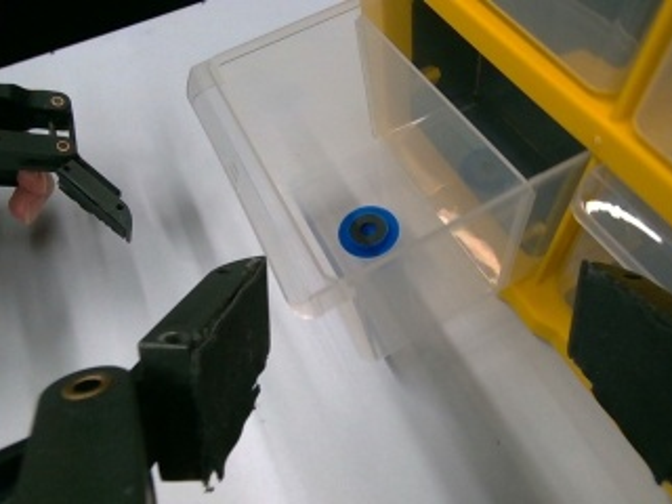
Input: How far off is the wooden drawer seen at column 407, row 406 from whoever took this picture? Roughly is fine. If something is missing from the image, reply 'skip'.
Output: skip
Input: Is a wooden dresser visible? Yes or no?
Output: no
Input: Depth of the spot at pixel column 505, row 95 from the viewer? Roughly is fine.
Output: ~249 millimeters
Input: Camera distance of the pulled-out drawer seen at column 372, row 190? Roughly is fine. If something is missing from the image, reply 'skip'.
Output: ~271 millimeters
